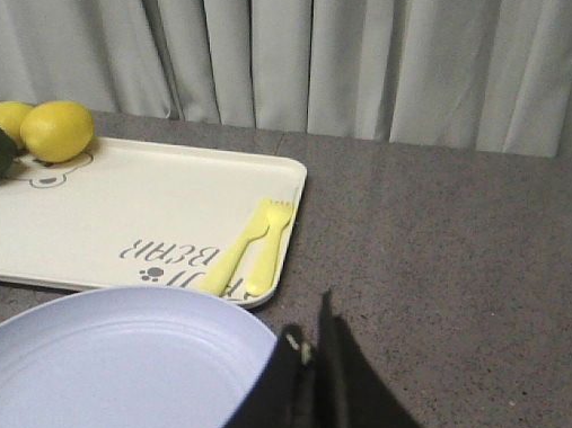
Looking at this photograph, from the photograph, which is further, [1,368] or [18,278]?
[18,278]

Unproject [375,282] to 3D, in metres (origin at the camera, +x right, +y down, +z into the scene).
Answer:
(0.078, 0.060, 0.484)

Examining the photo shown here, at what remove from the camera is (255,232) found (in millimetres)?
532

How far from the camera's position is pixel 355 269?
1.637 feet

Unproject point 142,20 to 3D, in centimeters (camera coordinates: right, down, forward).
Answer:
(-17.7, -23.9, 69.7)

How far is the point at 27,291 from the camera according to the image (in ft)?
1.499

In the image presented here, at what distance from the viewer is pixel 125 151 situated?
67.1 centimetres

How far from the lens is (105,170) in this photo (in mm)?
629

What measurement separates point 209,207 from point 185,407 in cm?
24.8

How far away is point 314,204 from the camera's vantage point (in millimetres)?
593

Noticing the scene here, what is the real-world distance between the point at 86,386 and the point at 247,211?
24.5 cm

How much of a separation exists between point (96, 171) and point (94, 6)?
24.2 cm

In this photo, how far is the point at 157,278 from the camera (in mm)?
473

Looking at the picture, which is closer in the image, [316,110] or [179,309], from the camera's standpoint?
[179,309]

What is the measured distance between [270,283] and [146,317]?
104 millimetres

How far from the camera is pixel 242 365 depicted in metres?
0.382

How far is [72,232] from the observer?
52.6 cm

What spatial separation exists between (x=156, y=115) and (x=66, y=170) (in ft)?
0.615

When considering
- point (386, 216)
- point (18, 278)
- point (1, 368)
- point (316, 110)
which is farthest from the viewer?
point (316, 110)

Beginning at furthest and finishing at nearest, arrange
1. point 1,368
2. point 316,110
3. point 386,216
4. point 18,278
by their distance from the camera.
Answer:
point 316,110 > point 386,216 > point 18,278 > point 1,368

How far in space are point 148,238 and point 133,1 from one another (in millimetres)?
327

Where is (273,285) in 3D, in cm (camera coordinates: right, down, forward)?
(-1.0, 5.8, 45.2)

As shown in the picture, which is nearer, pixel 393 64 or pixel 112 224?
pixel 112 224
